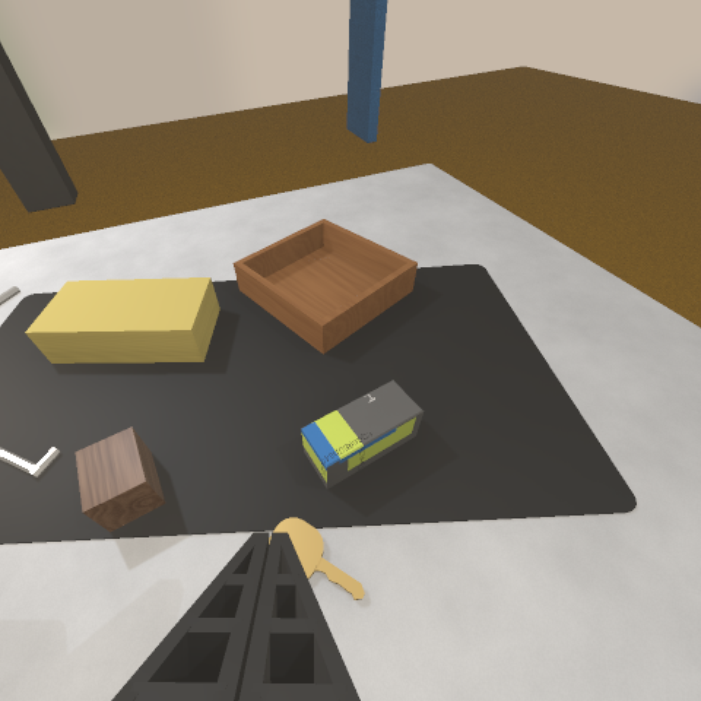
In the gripper's frame of reference, is the tray at (324, 282) up or down from the jaws' axis, and how much? Tell me briefly. Jog 84 millimeters up.
What is the Euclidean distance from the gripper fingertips to the block at (127, 322)? Tell me briefly. approx 213 millimeters
What is the forward (approach-axis) distance from the jaw tips to the box at (361, 433)? Tell me briefly. It's 95 millimeters.
How big is the sideways gap from the hand to the tray at (324, 282), and which way? Tell me briefly. It comes to 26 millimeters right.
How far is it from the fingertips to the key at (314, 552)? Tell me briefly. About 93 millimeters.
